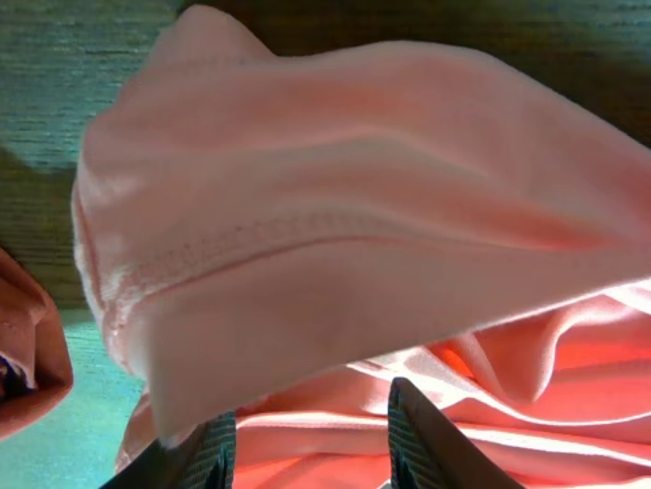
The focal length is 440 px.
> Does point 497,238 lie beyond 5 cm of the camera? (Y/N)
Y
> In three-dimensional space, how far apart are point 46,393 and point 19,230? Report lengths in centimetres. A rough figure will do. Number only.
5
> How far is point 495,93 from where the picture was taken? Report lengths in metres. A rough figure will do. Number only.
0.07
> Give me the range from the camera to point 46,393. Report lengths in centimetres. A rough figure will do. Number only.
13
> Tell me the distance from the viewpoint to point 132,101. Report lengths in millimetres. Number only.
65
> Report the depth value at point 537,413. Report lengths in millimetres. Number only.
125
